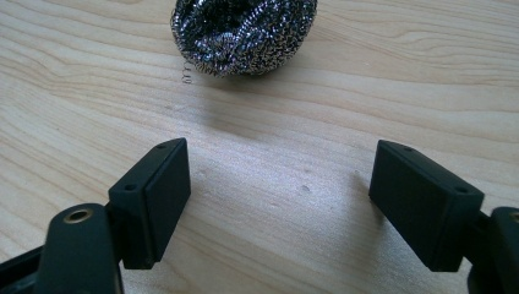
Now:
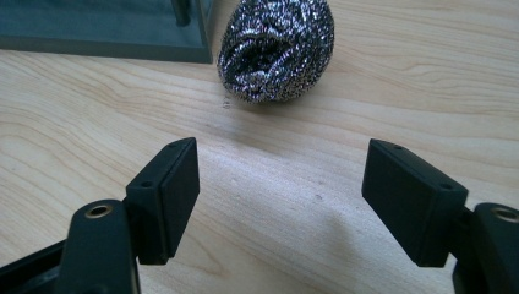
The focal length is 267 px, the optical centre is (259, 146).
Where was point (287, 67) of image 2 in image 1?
[260, 27]
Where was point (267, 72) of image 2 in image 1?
[236, 34]
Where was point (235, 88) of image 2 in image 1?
[197, 57]
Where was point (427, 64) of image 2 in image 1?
[420, 30]
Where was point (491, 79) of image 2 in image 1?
[489, 45]
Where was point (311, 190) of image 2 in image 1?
[296, 180]
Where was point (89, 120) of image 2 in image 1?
[15, 106]
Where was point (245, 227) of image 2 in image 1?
[217, 230]
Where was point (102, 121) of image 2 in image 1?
[32, 107]
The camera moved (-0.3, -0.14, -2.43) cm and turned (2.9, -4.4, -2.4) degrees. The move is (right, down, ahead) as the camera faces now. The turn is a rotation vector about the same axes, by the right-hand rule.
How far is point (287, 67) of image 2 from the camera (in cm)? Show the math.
Match in image 1: (260, 27)
Lens distortion: small
With the camera's turn undone = (260, 27) rotated by (-2.9, 4.4, 2.4) degrees = (285, 43)
Disparity in y = 43 - 67 = -24 px
Pixels from centre = 43 - 146 = -103 px
Depth = (focal length * move down - pixels from centre * move ahead) / disparity = (267 * (-0.14) - (-103) * (-2.43)) / (-24) = (-37.38 - 250.29) / (-24) = -287.67 / (-24) = 12.0 cm
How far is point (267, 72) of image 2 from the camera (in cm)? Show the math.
Match in image 1: (236, 34)
Lens distortion: small
With the camera's turn undone = (236, 34) rotated by (-2.9, 4.4, 2.4) degrees = (261, 49)
Disparity in y = 49 - 72 = -23 px
Pixels from centre = 49 - 146 = -97 px
Depth = (focal length * move down - pixels from centre * move ahead) / disparity = (267 * (-0.14) - (-97) * (-2.43)) / (-23) = (-37.38 - 235.71) / (-23) = -273.09 / (-23) = 11.9 cm
